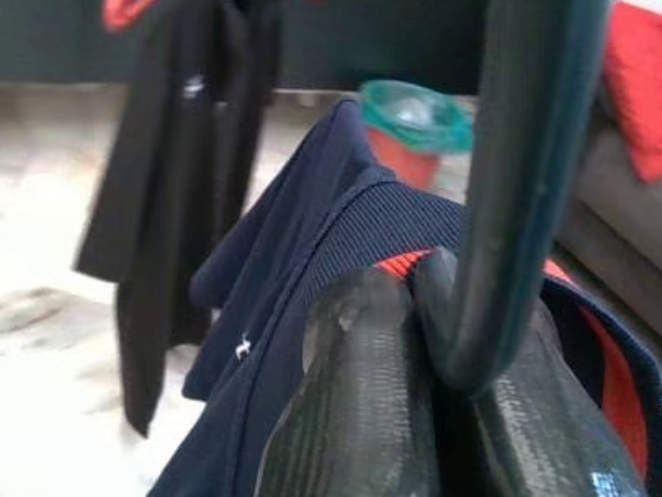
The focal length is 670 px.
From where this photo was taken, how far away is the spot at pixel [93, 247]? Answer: 29.3in.
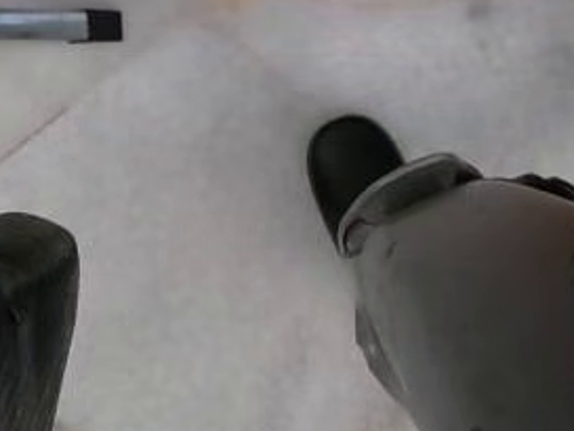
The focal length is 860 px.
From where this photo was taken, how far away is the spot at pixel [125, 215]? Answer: 24.3in.
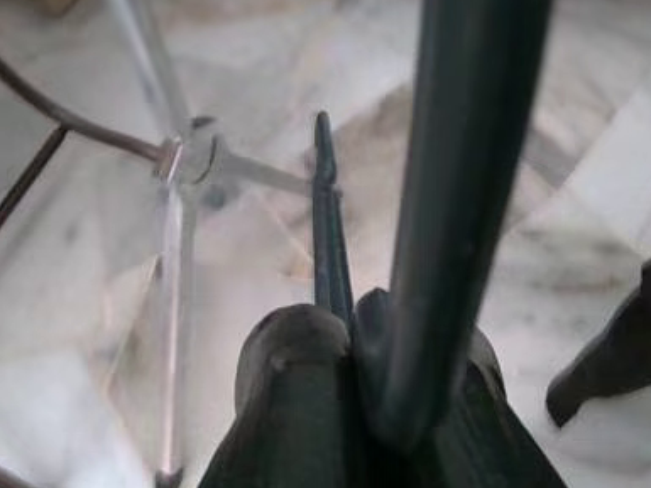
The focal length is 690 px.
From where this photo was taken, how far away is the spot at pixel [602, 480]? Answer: 26.0in.
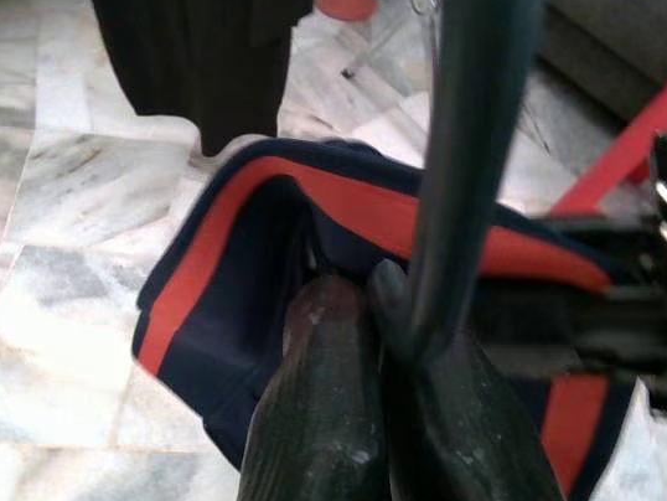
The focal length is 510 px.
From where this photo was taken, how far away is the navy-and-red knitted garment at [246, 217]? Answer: 4.8in.
